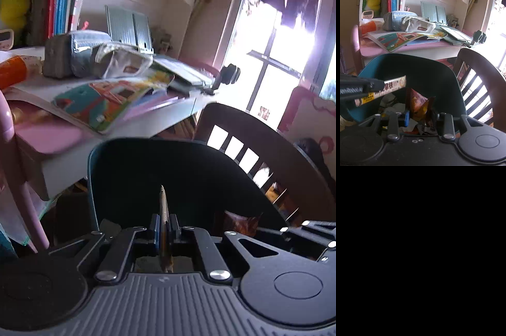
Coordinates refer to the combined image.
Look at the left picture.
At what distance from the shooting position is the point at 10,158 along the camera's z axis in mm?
212

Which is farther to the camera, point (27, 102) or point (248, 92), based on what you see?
point (248, 92)

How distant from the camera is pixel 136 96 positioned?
1.046ft

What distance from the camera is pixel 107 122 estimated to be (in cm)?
26.7

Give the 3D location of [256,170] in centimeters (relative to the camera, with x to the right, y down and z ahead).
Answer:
(21.1, 0.4, 43.1)

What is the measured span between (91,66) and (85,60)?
0.020 m

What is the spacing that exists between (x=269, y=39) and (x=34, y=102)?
9.179ft

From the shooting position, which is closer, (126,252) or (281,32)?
(126,252)

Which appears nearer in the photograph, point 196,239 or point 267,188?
point 196,239

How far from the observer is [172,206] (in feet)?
1.138

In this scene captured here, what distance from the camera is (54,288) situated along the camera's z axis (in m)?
0.045

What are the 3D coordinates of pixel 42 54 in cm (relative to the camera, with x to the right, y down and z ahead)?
(-30.8, -28.3, 34.2)

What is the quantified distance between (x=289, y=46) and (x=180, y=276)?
9.516 ft

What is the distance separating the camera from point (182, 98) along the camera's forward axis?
50.6 centimetres

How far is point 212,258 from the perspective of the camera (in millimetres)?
69

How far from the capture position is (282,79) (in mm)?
2151

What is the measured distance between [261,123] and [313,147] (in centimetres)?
61.4

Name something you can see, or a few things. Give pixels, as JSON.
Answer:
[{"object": "flat beige snack-bar wrapper", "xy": [163, 206]}]
